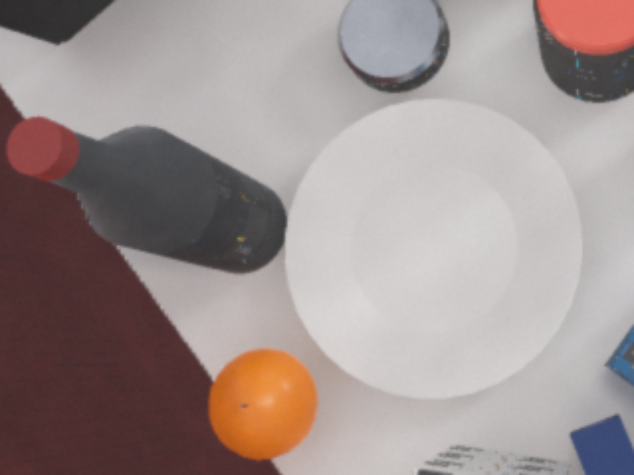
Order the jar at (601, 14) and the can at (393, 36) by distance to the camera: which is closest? the jar
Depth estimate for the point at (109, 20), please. 33.1 inches
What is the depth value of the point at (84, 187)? 21.0 inches
